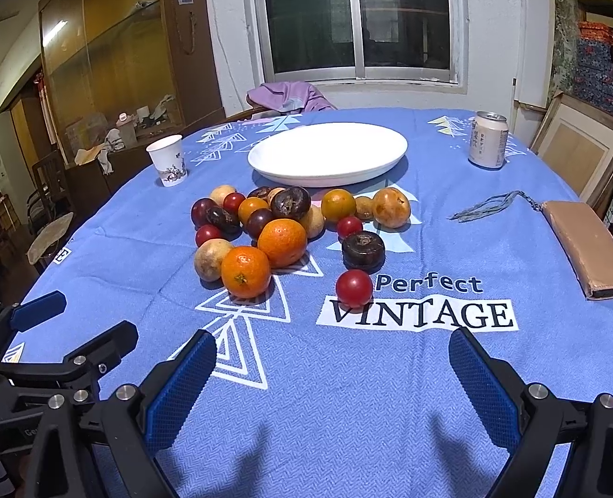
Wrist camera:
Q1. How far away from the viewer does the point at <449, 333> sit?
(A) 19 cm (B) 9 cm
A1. A

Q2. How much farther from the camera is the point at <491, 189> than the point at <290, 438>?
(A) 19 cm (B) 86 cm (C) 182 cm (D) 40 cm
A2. A

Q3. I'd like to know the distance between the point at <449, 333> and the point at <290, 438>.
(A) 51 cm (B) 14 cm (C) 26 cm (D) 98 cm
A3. B

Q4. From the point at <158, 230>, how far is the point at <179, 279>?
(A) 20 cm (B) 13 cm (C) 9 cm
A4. B

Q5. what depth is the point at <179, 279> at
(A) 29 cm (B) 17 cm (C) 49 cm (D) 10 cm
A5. A

